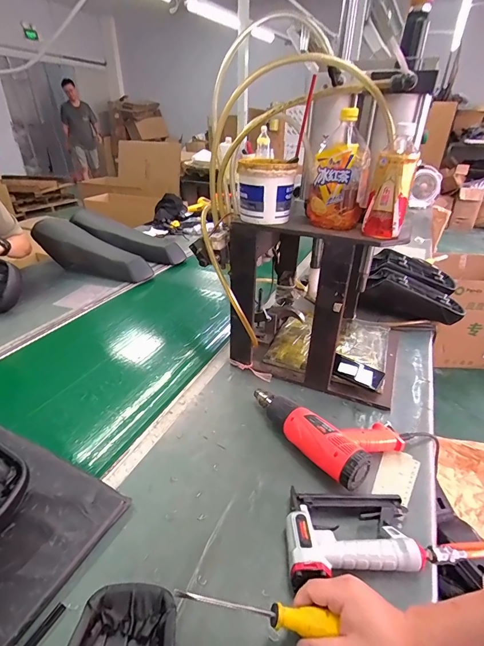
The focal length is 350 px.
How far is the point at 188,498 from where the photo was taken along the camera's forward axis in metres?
0.586

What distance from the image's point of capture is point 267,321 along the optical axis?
39.60 inches

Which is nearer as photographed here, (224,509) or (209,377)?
(224,509)

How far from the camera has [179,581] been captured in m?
0.481

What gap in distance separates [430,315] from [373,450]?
2.102ft

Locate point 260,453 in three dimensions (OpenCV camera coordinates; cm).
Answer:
(3.5, 25.5, 67.7)

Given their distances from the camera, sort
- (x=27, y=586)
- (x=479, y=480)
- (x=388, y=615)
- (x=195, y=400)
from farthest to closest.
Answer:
(x=479, y=480)
(x=195, y=400)
(x=27, y=586)
(x=388, y=615)

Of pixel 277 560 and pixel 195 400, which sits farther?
pixel 195 400

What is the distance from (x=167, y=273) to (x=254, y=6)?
4.746ft

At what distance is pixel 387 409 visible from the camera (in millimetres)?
781

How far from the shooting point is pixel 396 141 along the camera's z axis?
596 mm

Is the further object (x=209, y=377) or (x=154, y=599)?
(x=209, y=377)

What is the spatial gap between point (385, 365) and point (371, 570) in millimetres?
500

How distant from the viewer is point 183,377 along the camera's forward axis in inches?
35.40

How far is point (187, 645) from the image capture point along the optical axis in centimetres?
41.9

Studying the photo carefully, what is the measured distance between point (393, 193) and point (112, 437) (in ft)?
2.303

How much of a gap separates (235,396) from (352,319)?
0.496 meters

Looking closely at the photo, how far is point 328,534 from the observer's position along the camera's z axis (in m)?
0.507

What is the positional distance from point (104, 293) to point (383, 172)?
1.046 metres

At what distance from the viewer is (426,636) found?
380 millimetres

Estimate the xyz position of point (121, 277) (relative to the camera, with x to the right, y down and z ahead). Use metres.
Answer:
(-0.487, -0.184, 1.404)

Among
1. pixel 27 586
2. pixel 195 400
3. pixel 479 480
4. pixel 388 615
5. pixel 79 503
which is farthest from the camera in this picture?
pixel 479 480

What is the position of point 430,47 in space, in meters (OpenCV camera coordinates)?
(1.123, -1.638, 2.070)
